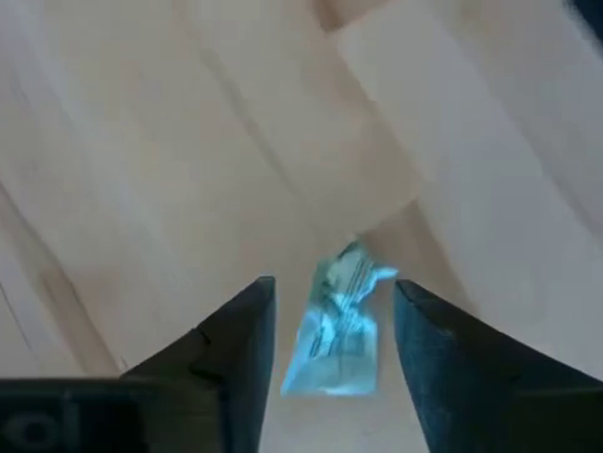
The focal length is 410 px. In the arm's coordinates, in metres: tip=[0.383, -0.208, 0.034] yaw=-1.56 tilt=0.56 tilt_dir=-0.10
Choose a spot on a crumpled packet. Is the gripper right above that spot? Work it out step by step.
Crumpled packet: at (337, 330)
Where the gripper would land: (328, 304)
Gap right in the image ≈ 0.003 m
Gap up in the image ≈ -0.009 m
Image right, in the arm's axes = (cos(yaw), sin(yaw)) = (cos(-1.56), sin(-1.56)) = (0.011, -1.000)
Image up, in the arm's axes = (-sin(yaw), cos(yaw)) = (1.000, 0.011)
Move = gap right × image right + gap up × image up = 0.003 × (0.011, -1.000) + (-0.009) × (1.000, 0.011) = (-0.009, -0.003) m
Target = tip + move = (0.383, -0.208) + (-0.009, -0.003) = (0.374, -0.211) m
Distance to move = √((-0.009)² + (-0.003)²) = 0.009 m
Lined up (within 0.02 m)? 0.009 < 0.02, so yes
